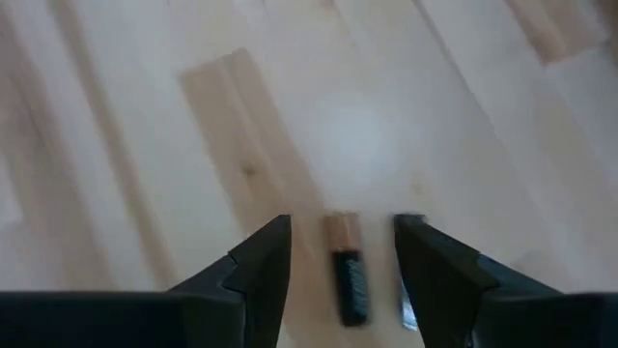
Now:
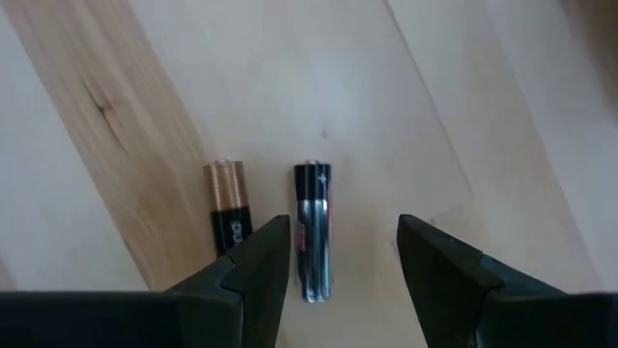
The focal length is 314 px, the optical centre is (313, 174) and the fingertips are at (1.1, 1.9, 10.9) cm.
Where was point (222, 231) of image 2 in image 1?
[339, 267]
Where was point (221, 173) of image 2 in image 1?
[338, 221]
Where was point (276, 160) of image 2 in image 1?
[380, 211]
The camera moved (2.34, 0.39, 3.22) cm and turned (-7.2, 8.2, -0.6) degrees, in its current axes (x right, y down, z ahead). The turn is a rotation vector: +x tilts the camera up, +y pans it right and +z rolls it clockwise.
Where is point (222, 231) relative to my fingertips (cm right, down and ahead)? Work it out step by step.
Match in image 1: (339, 267)
Lens distortion: small
With the camera's turn undone = (339, 267) rotated by (7.2, -8.2, 0.6) degrees = (293, 225)
Shift in x = 293 - 222 = 71 px
Pixels from centre = 293 - 313 = -20 px
Depth = (focal length * move right - pixels from centre * move ahead) / shift = (314 * 2.34 - (-20) * 3.22) / 71 = (734.76 - (-64.4)) / 71 = 799.16 / 71 = 11.3 cm
Right of the camera = (x - centre x) * depth / focal length = (222 - 313) * 11.3 / 314 = -3.3 cm
Down from the camera = (y - centre y) * depth / focal length = (231 - 174) * 11.3 / 314 = 2.1 cm
Offset = (right, down, depth) - fingertips = (-3.3, 2.1, 11.3) - (1.1, 1.9, 10.9) = (-4.4, 0.2, 0.4) cm
Between the fingers? maybe
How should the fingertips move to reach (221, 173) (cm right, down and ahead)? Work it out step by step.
Match in image 1: (338, 221)
Lens distortion: small
With the camera's turn undone = (338, 221) rotated by (7.2, -8.2, 0.6) degrees = (293, 181)
Shift in x = 293 - 221 = 72 px
Pixels from centre = 293 - 313 = -20 px
Depth = (focal length * move right - pixels from centre * move ahead) / shift = (314 * 2.34 - (-20) * 3.22) / 72 = (734.76 - (-64.4)) / 72 = 799.16 / 72 = 11.1 cm
Right of the camera = (x - centre x) * depth / focal length = (221 - 313) * 11.1 / 314 = -3.3 cm
Down from the camera = (y - centre y) * depth / focal length = (173 - 174) * 11.1 / 314 = 0.0 cm
Offset = (right, down, depth) - fingertips = (-3.3, 0.0, 11.1) - (1.1, 1.9, 10.9) = (-4.4, -1.9, 0.2) cm
Between the fingers? maybe
